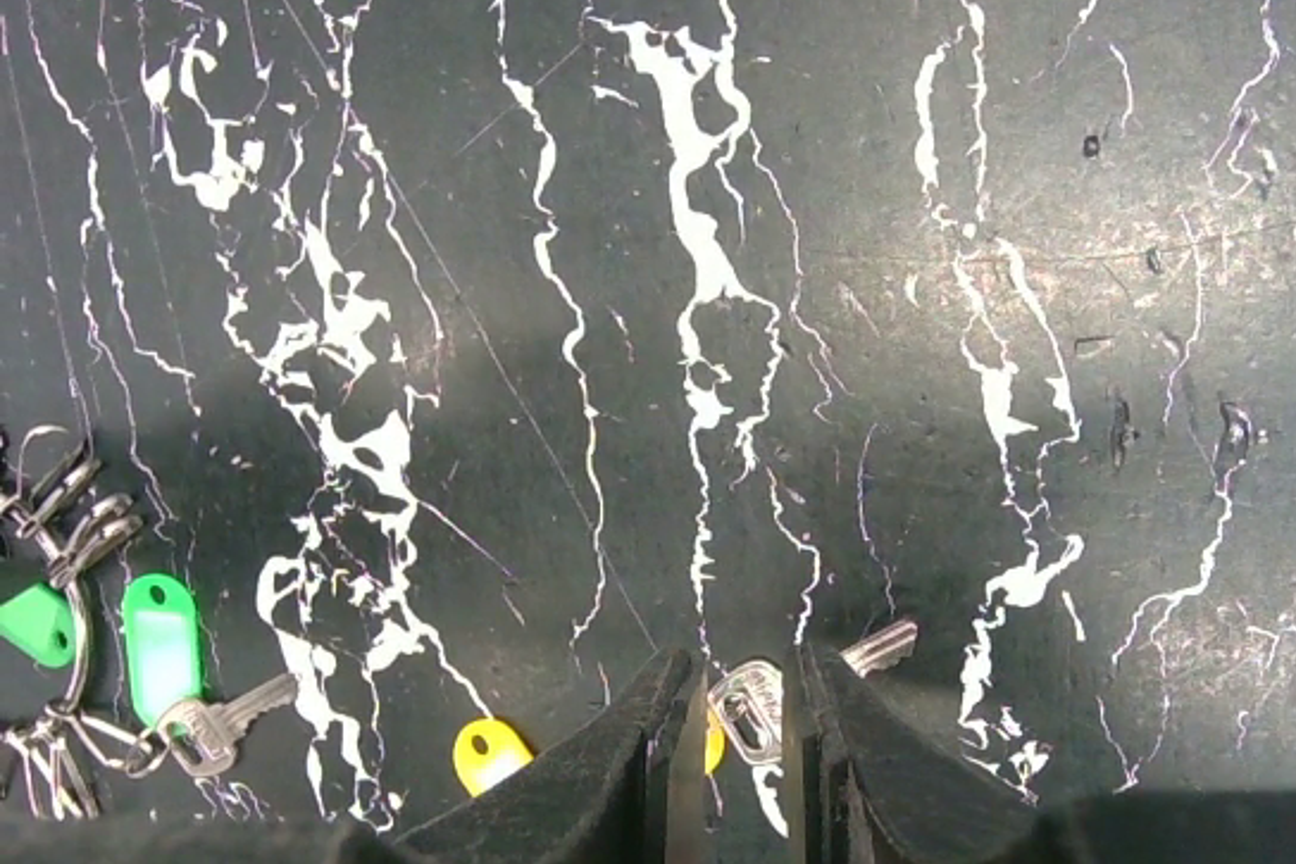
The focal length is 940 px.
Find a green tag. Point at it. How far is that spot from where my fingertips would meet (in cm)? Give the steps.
Where the fingertips would meet: at (713, 645), depth ≈ 14.9 cm
Green tag: at (160, 624), depth ≈ 26.6 cm
Forward = object depth - fingertip depth = 26.6 - 14.9 = 11.7 cm
Right of the fingertips ≈ -16.5 cm
Down from the fingertips ≈ 0.8 cm
Distance = sqrt(forward^2 + right^2 + down^2) = sqrt(11.7^2 + (-16.5)^2 + 0.8^2) = 20.2 cm
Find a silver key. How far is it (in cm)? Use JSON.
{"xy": [203, 734], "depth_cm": 27.0}
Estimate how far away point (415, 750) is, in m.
0.252
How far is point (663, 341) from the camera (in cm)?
21.5
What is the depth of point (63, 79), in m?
0.248
